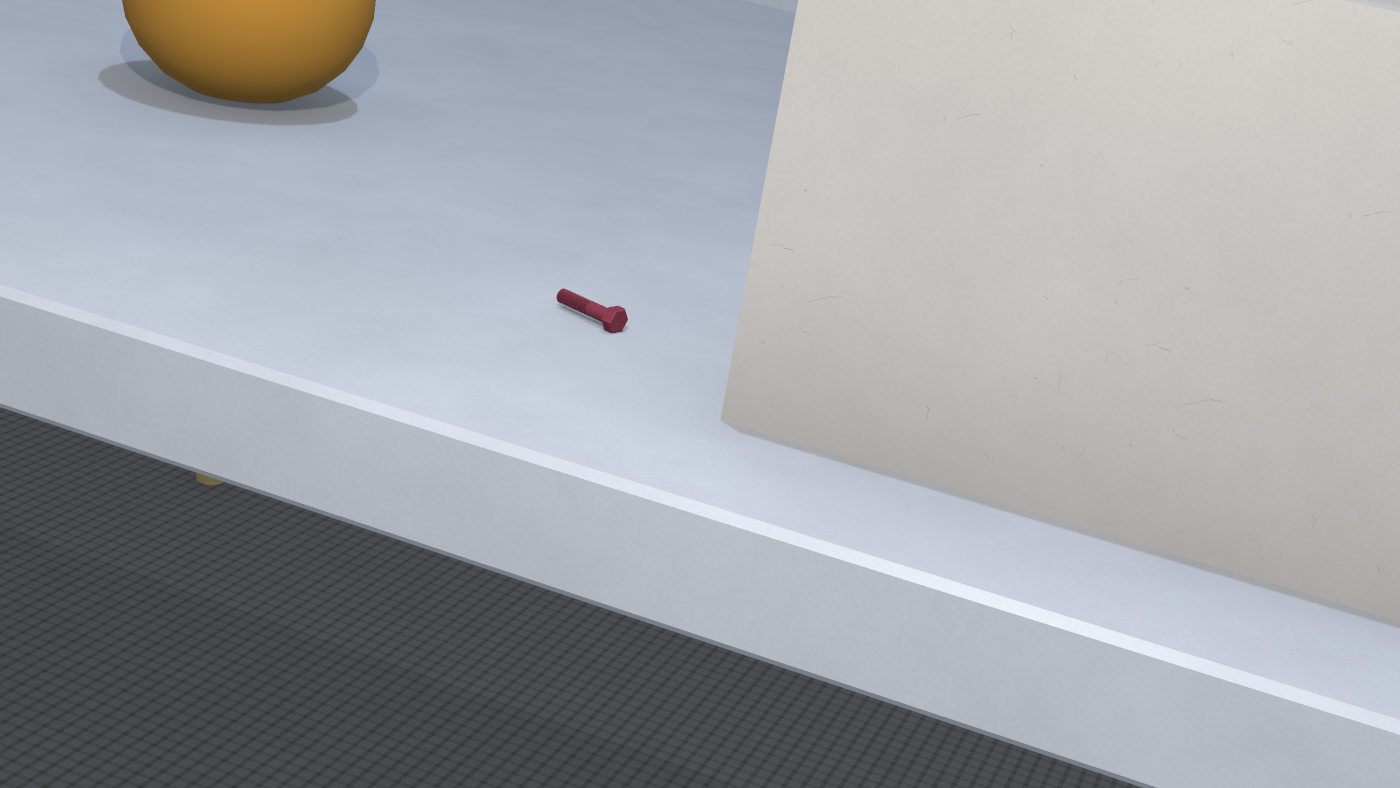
- Which is closer: point (520, 781), the bolt at (595, 310)? Format: JSON
- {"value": "bolt at (595, 310)"}
- please estimate depth for point (1309, 64)
In m, please. Format: JSON
- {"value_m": 0.39}
- Okay, point (1345, 422) versus point (476, 673): which one's closer to the camera? Format: JSON
- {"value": "point (1345, 422)"}
- Point (151, 398) from the bolt at (595, 310), distance? In m, please. Format: JSON
- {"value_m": 0.11}
- What distance separates point (151, 398) from the camera? In m, please. Format: JSON
- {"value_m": 0.45}
- Please report the distance between the lens and point (863, 436). In m, please. Format: JSON
- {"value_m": 0.45}
